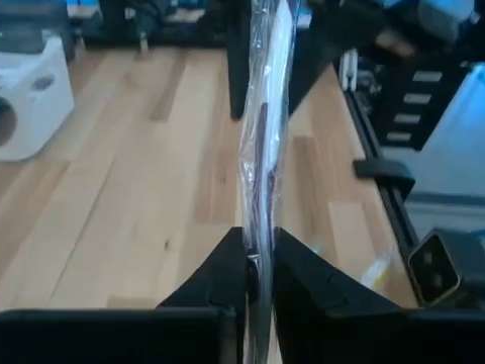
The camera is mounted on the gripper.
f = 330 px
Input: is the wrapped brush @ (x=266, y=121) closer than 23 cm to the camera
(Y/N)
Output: Y
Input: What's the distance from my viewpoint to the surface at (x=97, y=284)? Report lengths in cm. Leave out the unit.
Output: 24.6
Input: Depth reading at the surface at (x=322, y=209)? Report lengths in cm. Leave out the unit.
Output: 31.3
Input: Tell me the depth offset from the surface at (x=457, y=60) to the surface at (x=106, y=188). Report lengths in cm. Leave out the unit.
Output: -23.3
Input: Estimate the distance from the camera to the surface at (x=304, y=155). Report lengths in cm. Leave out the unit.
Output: 36.8
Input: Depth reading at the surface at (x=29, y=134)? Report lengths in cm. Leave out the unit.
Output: 32.8
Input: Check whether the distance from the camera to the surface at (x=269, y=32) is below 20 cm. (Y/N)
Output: Y
